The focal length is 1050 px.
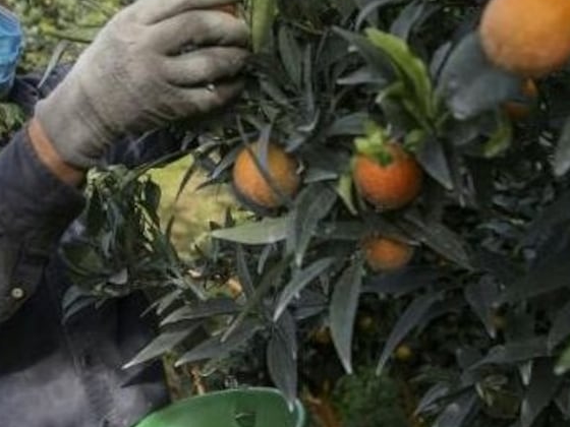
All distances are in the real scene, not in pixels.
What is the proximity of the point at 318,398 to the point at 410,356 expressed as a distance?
0.65 ft

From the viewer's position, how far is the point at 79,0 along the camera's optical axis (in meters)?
1.19

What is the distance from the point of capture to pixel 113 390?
1.58m

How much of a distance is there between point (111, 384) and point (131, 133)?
2.14 ft

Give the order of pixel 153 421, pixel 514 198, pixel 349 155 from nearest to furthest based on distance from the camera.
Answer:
1. pixel 349 155
2. pixel 514 198
3. pixel 153 421

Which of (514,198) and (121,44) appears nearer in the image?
(121,44)

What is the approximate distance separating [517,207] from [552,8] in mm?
619

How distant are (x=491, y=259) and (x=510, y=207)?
267 mm

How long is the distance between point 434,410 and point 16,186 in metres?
0.54

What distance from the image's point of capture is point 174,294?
120 cm

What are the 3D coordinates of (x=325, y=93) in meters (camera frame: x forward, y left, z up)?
(0.90, -0.03, 0.10)

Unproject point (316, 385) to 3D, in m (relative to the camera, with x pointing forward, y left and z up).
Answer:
(2.07, -0.06, -0.34)

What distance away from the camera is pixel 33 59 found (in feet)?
24.3

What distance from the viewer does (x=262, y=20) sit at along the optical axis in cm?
91

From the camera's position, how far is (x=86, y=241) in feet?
4.30

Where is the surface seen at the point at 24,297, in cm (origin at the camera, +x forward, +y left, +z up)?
(119, 30, -10)

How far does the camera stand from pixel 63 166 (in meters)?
1.07

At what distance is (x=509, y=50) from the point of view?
0.60 m

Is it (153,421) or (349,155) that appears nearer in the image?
(349,155)

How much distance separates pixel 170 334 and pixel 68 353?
0.46 m

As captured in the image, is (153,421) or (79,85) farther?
(153,421)

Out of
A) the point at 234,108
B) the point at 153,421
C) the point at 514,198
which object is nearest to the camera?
the point at 234,108

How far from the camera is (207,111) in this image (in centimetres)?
96
